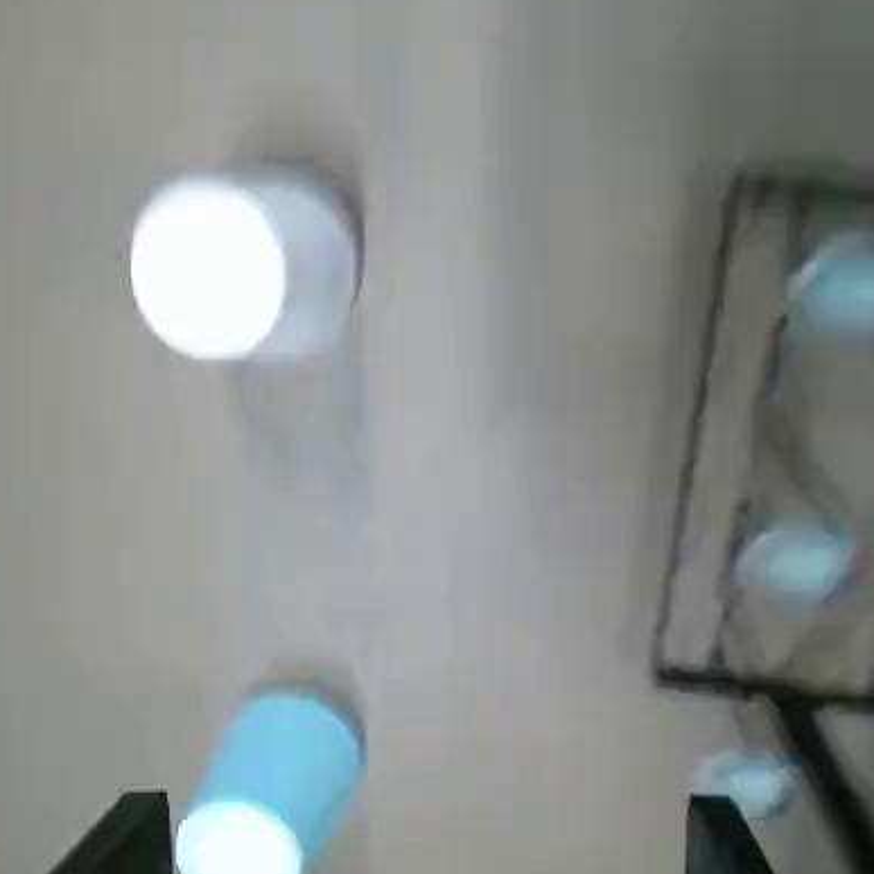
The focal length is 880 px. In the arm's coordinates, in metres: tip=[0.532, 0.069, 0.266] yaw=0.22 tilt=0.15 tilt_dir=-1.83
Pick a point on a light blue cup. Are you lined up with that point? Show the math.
Light blue cup: at (283, 771)
Going straight down, the gripper lands at: (510, 490)
Error right in the image ~ -0.102 m
Error up in the image ~ -0.125 m
Image right, in the arm's axes = (cos(yaw), sin(yaw)) = (cos(0.22), sin(0.22)) = (0.976, 0.218)
Image up, in the arm's axes = (-sin(yaw), cos(yaw)) = (-0.218, 0.976)
Move = error right * image right + error up * image up = -0.102 * (0.976, 0.218) + (-0.125) * (-0.218, 0.976) = (-0.072, -0.144) m
New position = tip + move = (0.532, 0.069) + (-0.072, -0.144) = (0.460, -0.075) m
Distance to move = sqrt((-0.072)**2 + (-0.144)**2) = 0.161 m
Lined up (within 0.02 m)? 0.161 >= 0.02, so no
